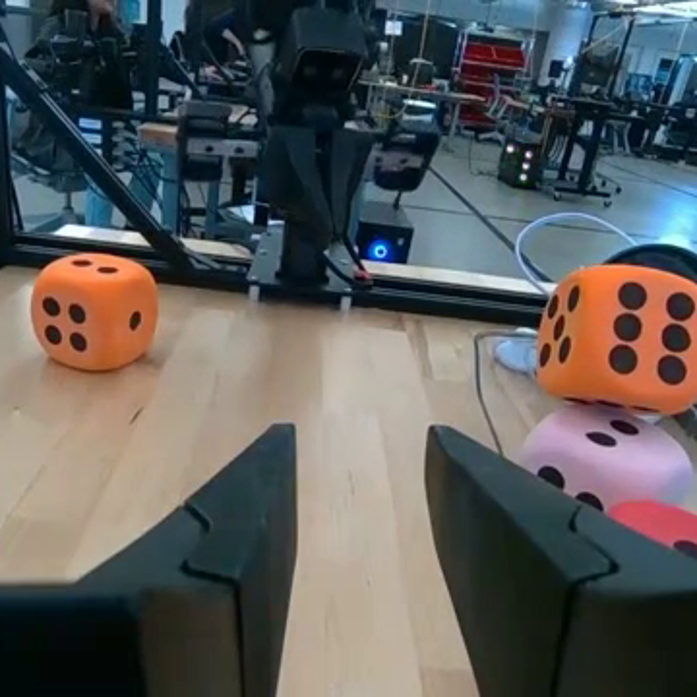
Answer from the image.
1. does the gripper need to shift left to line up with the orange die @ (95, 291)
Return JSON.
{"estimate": true}
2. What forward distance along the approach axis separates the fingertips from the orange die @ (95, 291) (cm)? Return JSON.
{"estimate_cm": 38.7}
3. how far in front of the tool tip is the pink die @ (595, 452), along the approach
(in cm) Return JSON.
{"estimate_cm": 21.5}
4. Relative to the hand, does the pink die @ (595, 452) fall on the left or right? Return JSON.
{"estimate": "right"}
